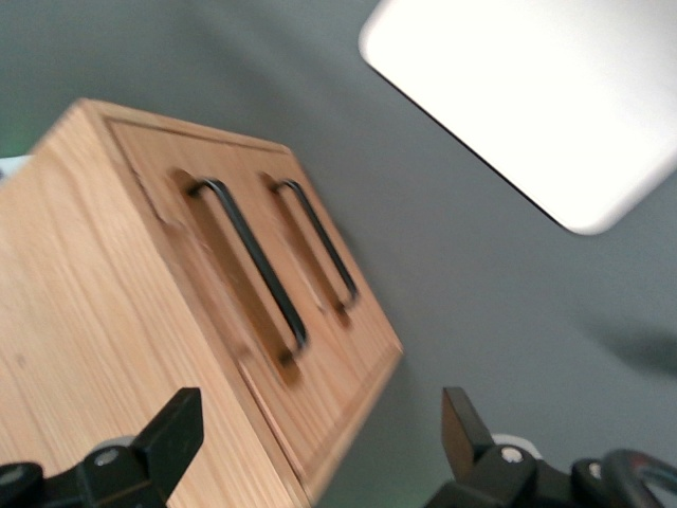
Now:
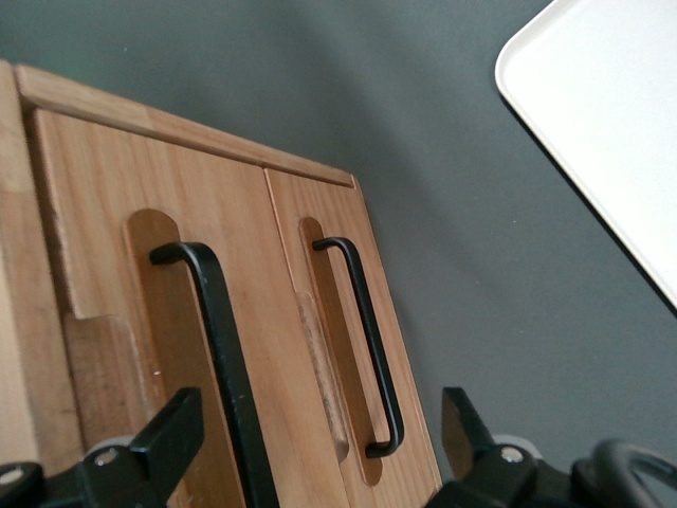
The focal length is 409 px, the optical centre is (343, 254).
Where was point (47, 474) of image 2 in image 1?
on the gripper
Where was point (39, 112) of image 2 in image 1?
[112, 123]
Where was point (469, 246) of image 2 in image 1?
[377, 173]
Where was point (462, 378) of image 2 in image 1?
[396, 266]
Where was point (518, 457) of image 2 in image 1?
on the gripper
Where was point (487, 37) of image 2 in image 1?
[353, 28]
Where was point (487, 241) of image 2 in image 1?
[387, 167]
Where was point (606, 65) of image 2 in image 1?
[430, 33]
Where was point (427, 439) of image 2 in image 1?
[383, 315]
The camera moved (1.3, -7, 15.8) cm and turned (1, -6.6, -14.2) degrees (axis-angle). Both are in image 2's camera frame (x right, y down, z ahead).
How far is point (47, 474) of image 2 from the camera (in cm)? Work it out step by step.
In image 1: it moves with the camera, so can't triangulate
Depth ≈ 12.6 cm
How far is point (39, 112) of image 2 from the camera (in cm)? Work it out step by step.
In image 1: (112, 123)
Lens distortion: small
Without the rotation = (112, 123) rotated by (-1, 6.6, 14.2) degrees = (207, 93)
Parallax in x = 207 - 39 = 168 px
Pixels from centre = 207 - 343 = -136 px
Depth = (focal length · move right - pixels from centre · move ahead) / parallax = (409 · 1.3 - (-136) · 15.8) / 168 = (531.7 - (-2148.8)) / 168 = 2680.5 / 168 = 16.0 cm
